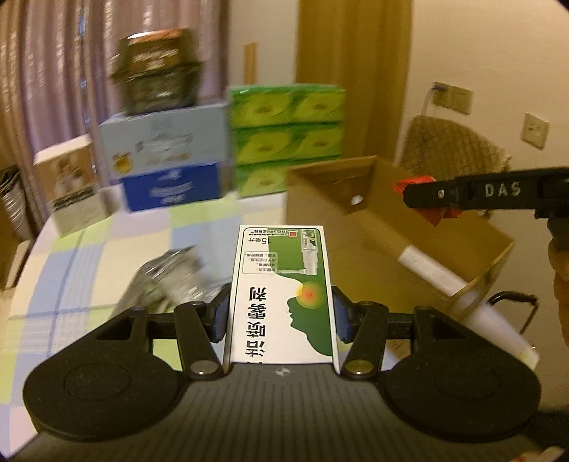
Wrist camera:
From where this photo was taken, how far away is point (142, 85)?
16.2 in
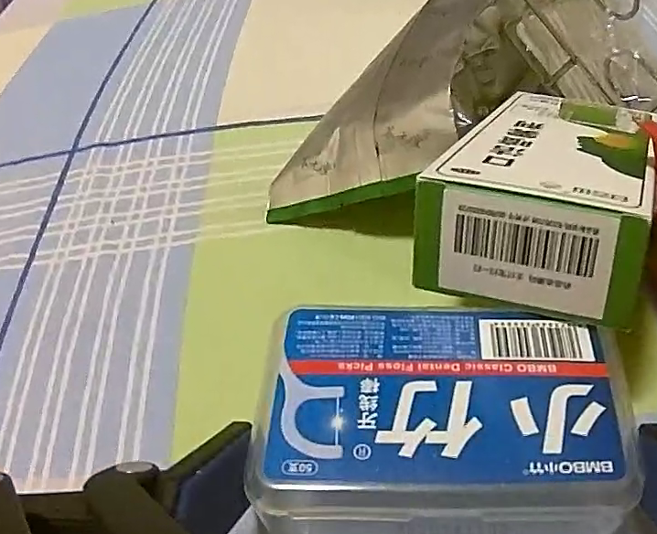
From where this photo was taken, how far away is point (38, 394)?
8.1 in
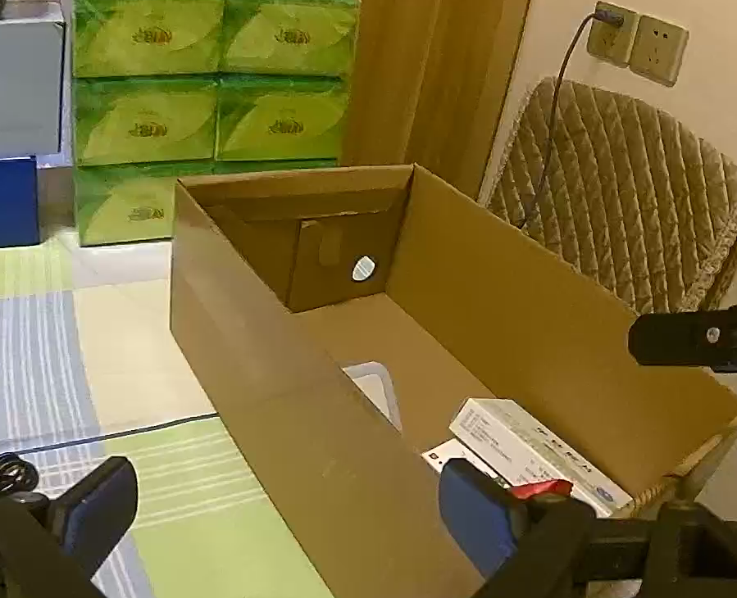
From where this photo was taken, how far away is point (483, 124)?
40.9 in
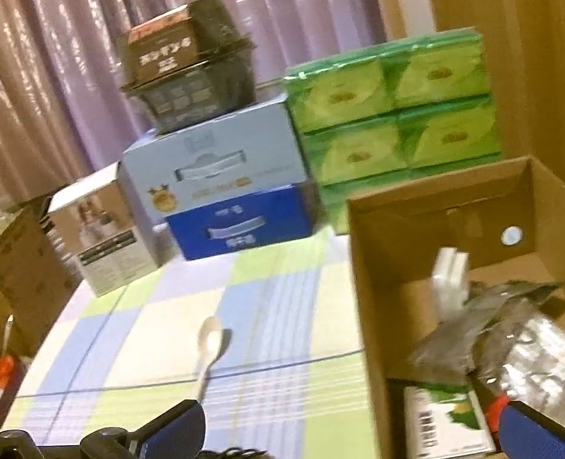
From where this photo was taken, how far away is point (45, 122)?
64.9 in
